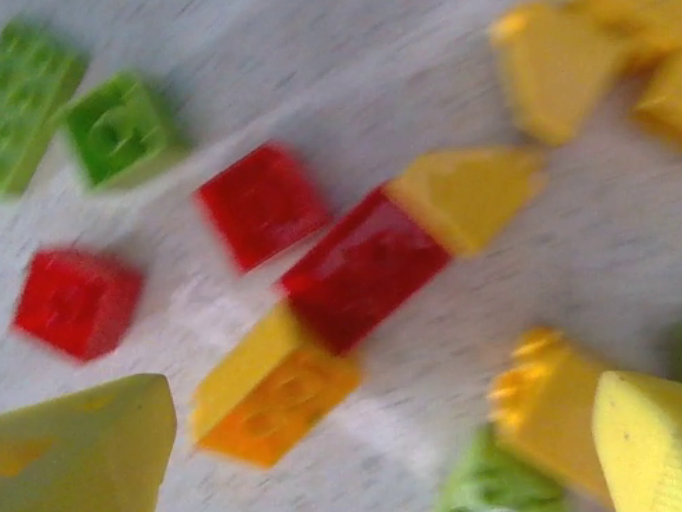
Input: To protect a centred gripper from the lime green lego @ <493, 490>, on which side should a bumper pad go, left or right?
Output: right
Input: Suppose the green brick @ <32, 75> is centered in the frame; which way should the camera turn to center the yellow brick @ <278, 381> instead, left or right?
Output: right
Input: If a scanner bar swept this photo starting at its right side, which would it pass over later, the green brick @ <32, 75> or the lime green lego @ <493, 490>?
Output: the green brick
